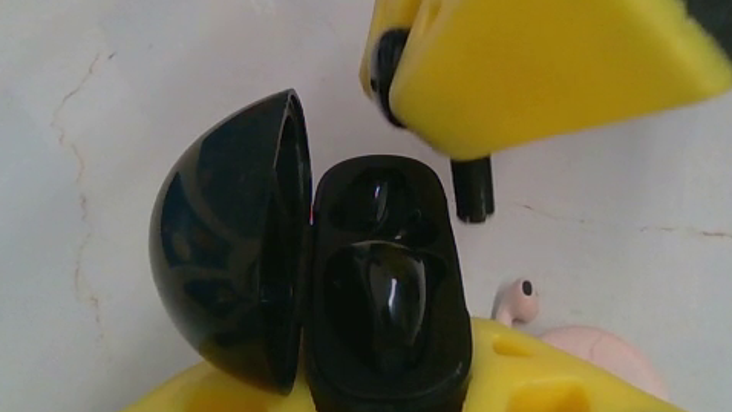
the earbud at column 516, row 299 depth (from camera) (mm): 222
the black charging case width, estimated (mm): 49
